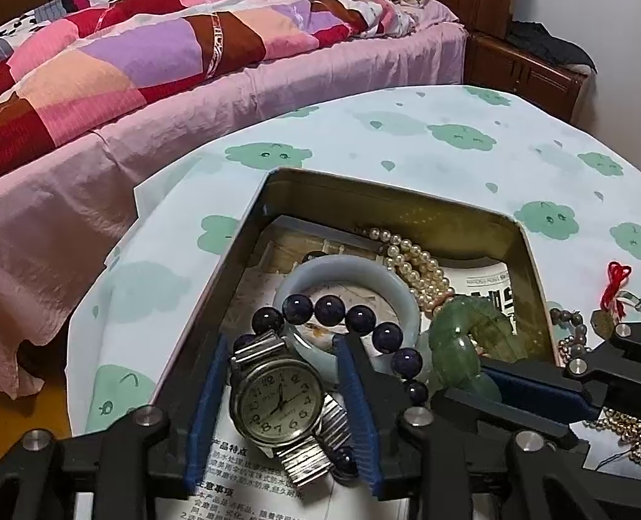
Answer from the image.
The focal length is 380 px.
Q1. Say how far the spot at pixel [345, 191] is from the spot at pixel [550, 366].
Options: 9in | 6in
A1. 6in

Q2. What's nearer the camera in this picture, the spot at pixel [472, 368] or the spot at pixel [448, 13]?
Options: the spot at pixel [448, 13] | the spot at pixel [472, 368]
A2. the spot at pixel [472, 368]

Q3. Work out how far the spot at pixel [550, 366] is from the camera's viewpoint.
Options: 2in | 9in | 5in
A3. 5in

